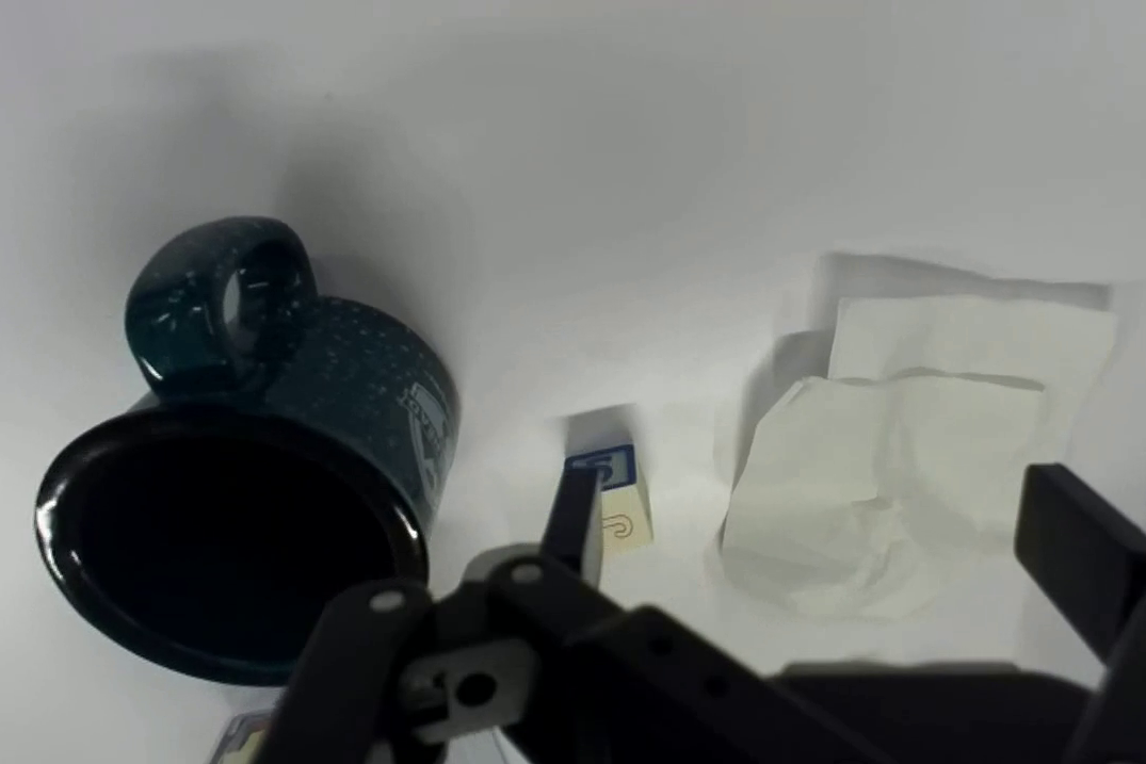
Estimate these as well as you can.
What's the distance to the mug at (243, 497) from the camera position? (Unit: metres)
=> 0.28 metres.
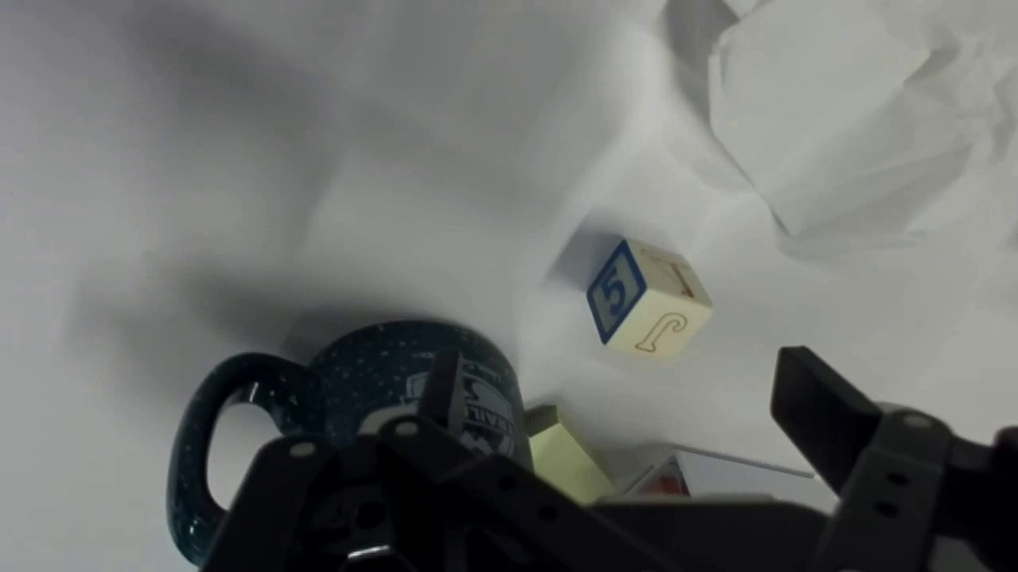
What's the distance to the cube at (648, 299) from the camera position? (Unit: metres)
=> 0.20 metres.
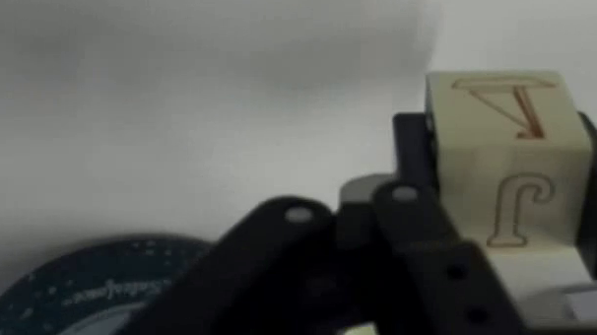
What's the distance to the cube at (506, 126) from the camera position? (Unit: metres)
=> 0.14 metres.
